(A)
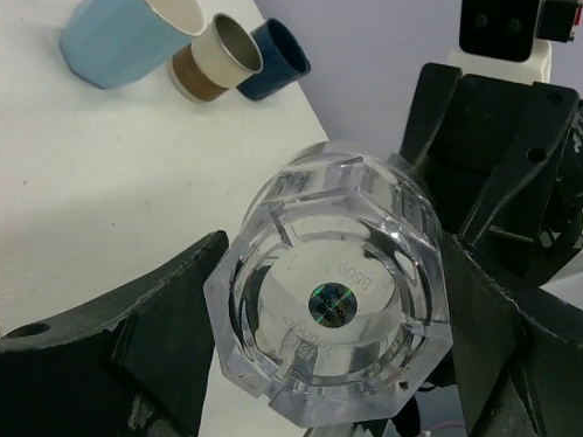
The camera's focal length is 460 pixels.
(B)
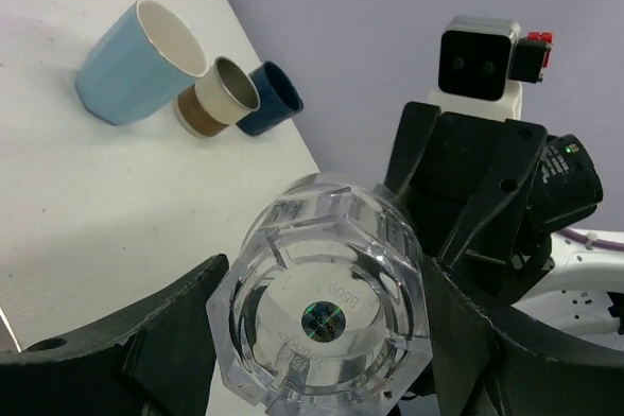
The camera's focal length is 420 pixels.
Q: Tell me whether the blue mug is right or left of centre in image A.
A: left
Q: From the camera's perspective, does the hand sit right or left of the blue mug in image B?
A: right
